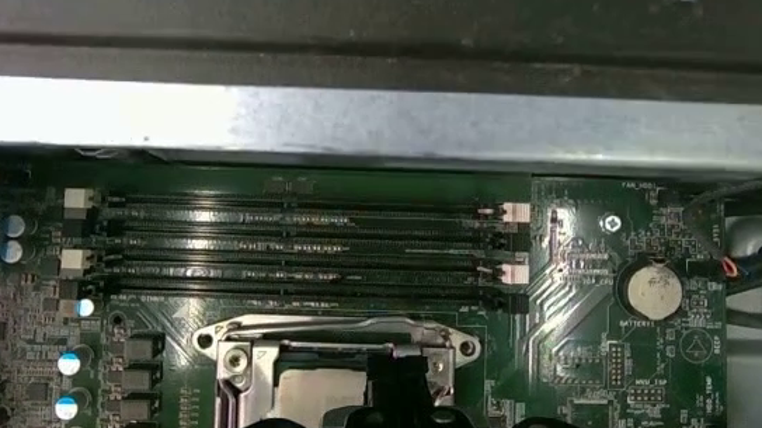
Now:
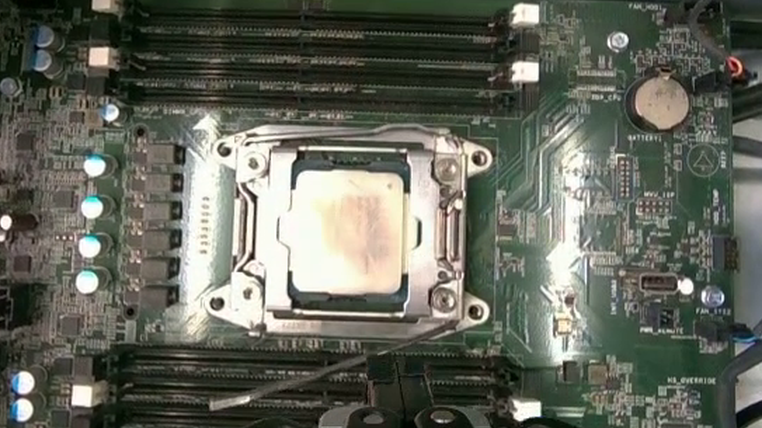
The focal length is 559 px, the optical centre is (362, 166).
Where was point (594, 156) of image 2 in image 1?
[585, 344]
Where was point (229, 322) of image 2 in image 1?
out of view
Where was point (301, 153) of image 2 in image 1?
[283, 348]
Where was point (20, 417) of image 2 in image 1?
out of view
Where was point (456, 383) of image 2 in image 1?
out of view
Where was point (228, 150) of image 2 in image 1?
[208, 340]
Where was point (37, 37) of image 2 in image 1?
[7, 226]
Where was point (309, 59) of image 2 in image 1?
[292, 245]
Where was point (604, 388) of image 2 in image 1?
out of view
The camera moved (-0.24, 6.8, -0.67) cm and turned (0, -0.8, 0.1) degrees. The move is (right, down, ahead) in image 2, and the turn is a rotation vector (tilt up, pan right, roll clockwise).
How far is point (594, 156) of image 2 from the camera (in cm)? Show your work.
Match in image 1: (585, 344)
Lens distortion: small
Corrected for the turn = (585, 344) rotated by (0, 0.8, -0.1) degrees = (594, 345)
Parallax in y = 345 - 156 = 189 px
Pixels from centre = 345 - 166 = 179 px
Depth = (focal length × move down - pixels from centre × move ahead) / parallax = (559 × 6.8 - 179 × (-0.67)) / 189 = (3801.2 - (-119.93)) / 189 = 3921.13 / 189 = 20.7 cm
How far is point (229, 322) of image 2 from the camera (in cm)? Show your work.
Match in image 1: out of view, so can't triangulate
Depth ≈ 20.1 cm
